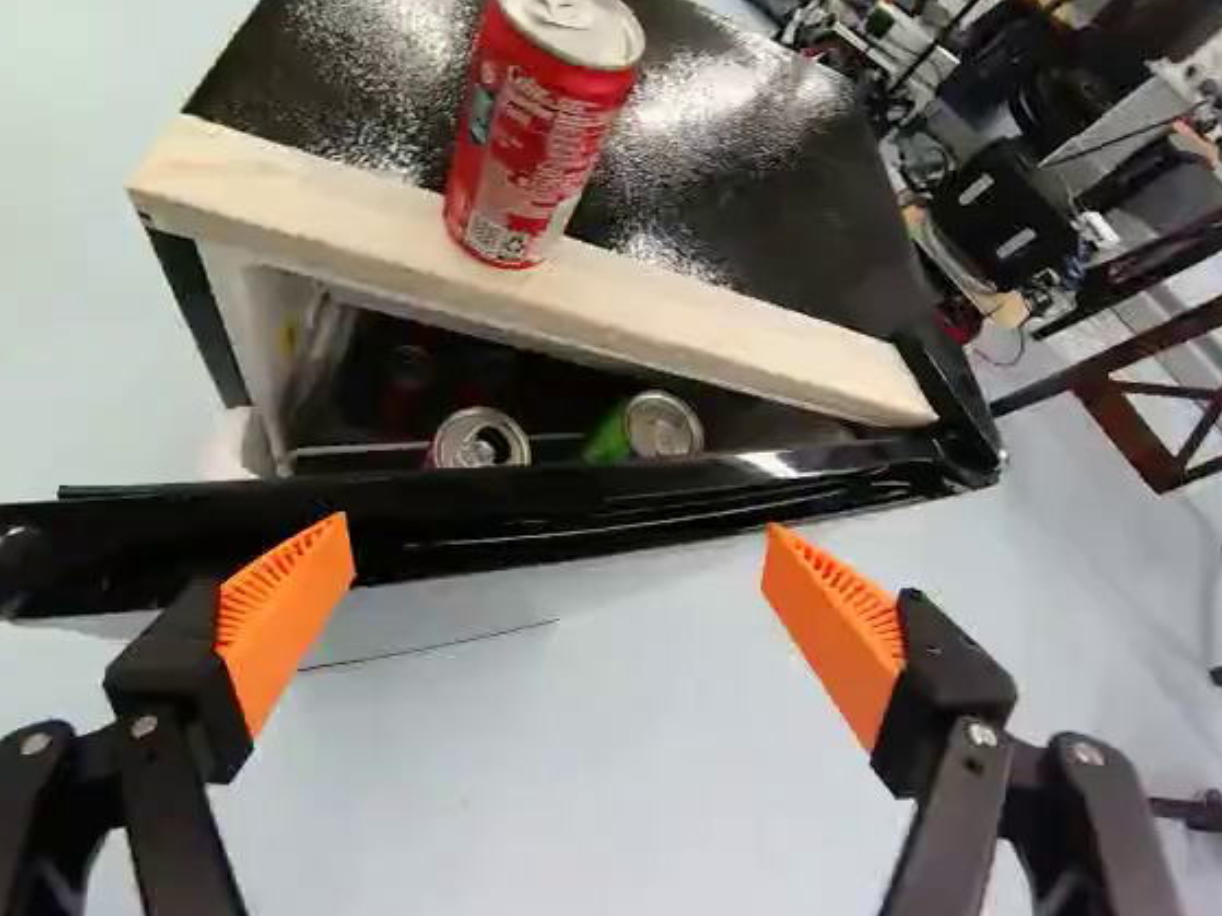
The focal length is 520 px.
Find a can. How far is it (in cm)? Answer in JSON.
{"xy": [558, 42], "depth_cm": 16.9}
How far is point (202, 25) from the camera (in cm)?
136.7
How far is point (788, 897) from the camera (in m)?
0.920
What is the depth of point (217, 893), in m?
0.076
